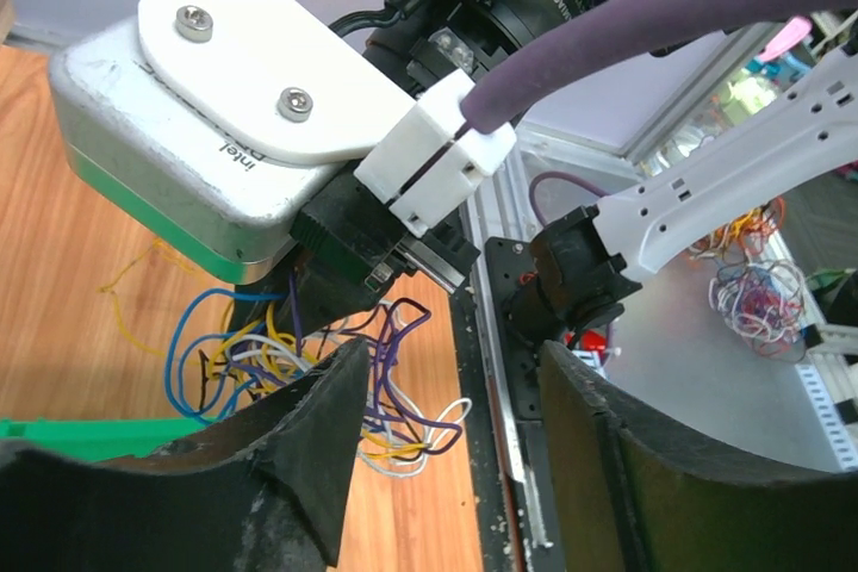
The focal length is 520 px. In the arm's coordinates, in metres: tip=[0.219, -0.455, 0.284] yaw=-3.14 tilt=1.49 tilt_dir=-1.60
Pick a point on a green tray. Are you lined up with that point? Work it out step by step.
Green tray: at (85, 440)
Where the gripper would land if lowered vertically: (312, 517)
Gap right in the picture ≈ -0.131 m
Gap up in the picture ≈ 0.013 m
Picture right, in the arm's axes = (cos(yaw), sin(yaw)) = (cos(-3.14), sin(-3.14)) = (-1.000, -0.002)
Picture up, in the arm's axes = (-sin(yaw), cos(yaw)) = (0.002, -1.000)
Move = gap right * picture right + gap up * picture up = -0.131 * (-1.000, -0.002) + 0.013 * (0.002, -1.000) = (0.131, -0.013) m
Target = tip + move = (0.219, -0.455) + (0.131, -0.013) = (0.350, -0.468) m
Length of the move = sqrt(0.131^2 + (-0.013)^2) = 0.132 m
Lined up (within 0.02 m)? 0.132 >= 0.02, so no
